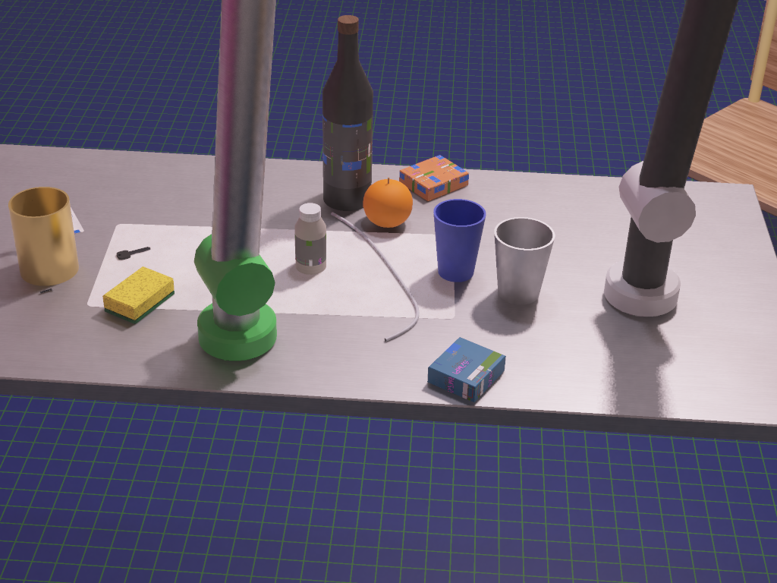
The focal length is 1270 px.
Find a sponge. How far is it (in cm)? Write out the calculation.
Position in the image: (138, 294)
Edge pixels: (112, 314), (165, 275)
Apparent size = sqrt((165 - 112)^2 + (314 - 275)^2) = 66 px
Actual size: about 9.2 cm
Distance = focal length * actual size / apparent size = 1270 * 9.2 / 66 = 177.0 cm
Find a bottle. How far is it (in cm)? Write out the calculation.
Position in the image: (310, 241)
Edge pixels: (310, 203), (310, 274)
Apparent size = 274 - 203 = 71 px
Actual size: about 10.5 cm
Distance = focal length * actual size / apparent size = 1270 * 10.5 / 71 = 187.8 cm
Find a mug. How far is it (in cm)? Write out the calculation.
Position in the image: (44, 235)
Edge pixels: (36, 188), (52, 284)
Apparent size = sqrt((52 - 36)^2 + (284 - 188)^2) = 97 px
Actual size: about 13.9 cm
Distance = focal length * actual size / apparent size = 1270 * 13.9 / 97 = 182.0 cm
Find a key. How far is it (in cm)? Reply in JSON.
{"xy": [128, 253], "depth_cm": 185.9}
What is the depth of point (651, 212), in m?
1.672
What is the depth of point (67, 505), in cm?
261.0
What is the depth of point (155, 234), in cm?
190.9
